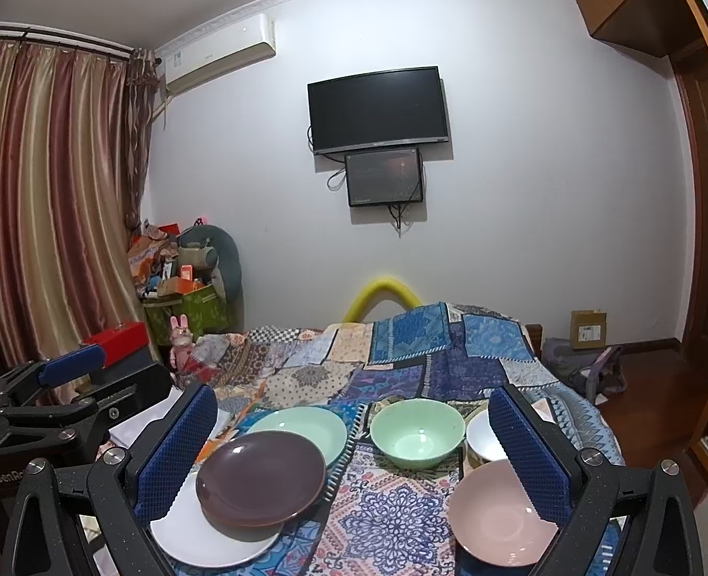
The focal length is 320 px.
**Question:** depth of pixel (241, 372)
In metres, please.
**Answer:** It's 1.17 metres away.

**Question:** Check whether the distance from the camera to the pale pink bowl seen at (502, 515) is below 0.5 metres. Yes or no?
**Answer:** Yes.

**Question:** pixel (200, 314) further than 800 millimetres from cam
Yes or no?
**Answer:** Yes.

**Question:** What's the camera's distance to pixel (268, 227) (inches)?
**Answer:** I'd estimate 75 inches.

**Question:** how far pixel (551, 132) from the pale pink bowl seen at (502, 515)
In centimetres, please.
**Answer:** Roughly 182 centimetres.

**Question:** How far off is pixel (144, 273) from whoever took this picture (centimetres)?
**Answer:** The camera is 172 centimetres from pixel (144, 273).

